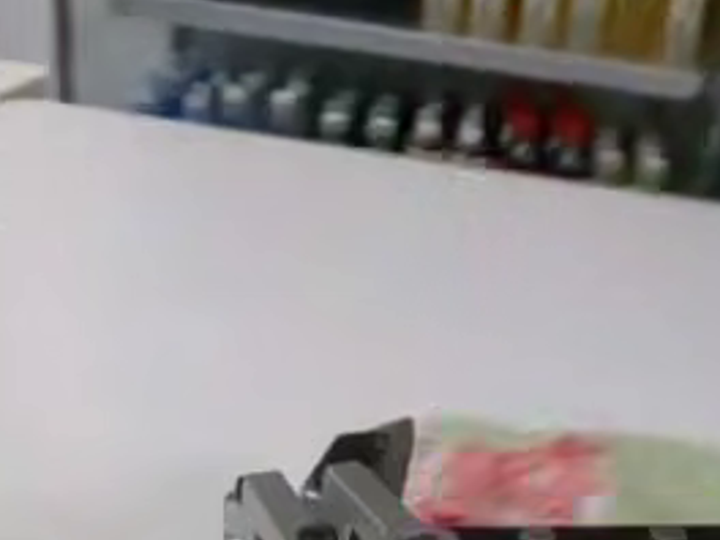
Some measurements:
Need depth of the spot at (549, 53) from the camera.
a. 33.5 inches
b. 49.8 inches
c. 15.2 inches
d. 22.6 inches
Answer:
b. 49.8 inches
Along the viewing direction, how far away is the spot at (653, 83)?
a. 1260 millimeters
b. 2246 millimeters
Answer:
a. 1260 millimeters
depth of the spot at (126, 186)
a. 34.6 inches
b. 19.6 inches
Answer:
b. 19.6 inches
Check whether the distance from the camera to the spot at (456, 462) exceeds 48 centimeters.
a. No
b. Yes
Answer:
a. No
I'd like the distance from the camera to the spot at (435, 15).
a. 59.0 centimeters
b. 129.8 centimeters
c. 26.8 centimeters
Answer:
b. 129.8 centimeters
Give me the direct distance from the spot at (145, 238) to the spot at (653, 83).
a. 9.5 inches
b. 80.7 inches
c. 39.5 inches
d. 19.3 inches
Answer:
c. 39.5 inches
